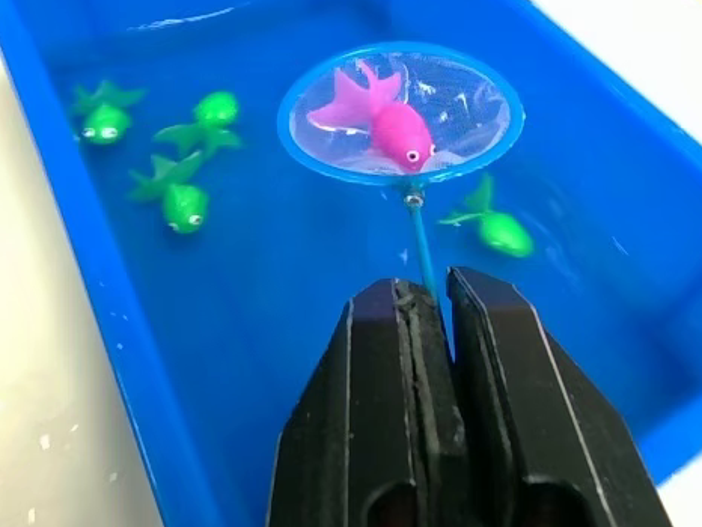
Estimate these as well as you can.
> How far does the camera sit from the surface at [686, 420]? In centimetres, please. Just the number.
14.9
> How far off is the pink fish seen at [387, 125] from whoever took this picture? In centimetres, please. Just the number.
18.6
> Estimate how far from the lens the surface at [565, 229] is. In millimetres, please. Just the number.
260
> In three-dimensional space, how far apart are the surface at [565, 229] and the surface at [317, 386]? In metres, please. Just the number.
0.219
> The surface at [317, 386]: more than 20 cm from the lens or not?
no
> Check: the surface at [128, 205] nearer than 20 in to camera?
yes
